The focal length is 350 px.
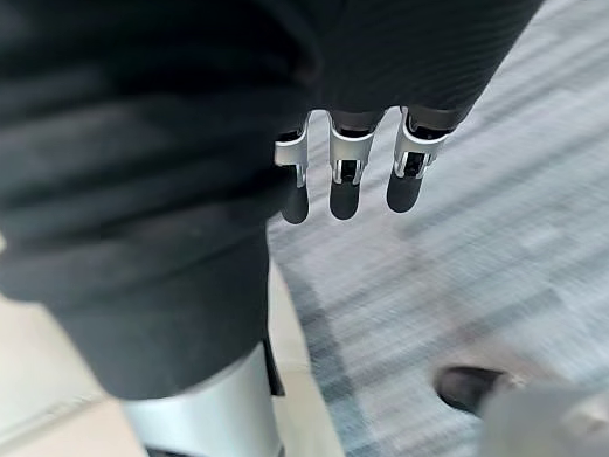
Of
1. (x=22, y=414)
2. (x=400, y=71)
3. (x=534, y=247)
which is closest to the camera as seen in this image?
(x=400, y=71)

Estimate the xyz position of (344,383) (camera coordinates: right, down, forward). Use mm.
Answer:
(66, 255, 568)

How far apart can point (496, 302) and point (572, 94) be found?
36.0cm

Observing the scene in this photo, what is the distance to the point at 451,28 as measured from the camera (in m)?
0.065

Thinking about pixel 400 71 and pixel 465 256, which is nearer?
pixel 400 71

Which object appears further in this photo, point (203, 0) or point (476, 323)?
point (476, 323)

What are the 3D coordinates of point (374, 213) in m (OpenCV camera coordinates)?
(0.126, -0.027, 0.627)

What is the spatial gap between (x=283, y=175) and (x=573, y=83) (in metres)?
0.703

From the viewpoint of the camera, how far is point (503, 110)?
1.948 feet

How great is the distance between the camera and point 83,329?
0.055 metres

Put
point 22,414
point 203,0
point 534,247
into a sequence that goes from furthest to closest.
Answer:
point 534,247, point 22,414, point 203,0

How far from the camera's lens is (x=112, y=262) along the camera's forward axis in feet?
0.168

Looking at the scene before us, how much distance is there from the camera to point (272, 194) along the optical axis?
6.2 centimetres

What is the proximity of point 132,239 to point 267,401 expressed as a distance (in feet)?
0.136

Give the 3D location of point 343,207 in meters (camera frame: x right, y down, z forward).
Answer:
(0.021, -0.011, 0.188)

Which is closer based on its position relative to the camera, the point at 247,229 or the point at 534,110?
the point at 247,229

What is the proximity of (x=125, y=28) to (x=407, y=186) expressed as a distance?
0.145 meters

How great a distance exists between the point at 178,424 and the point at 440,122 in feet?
0.381

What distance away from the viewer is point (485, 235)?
1.801 ft

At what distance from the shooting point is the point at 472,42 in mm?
70

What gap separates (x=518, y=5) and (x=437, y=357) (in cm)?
54.9

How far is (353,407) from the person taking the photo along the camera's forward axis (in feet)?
1.815

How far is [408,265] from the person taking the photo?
0.580 m
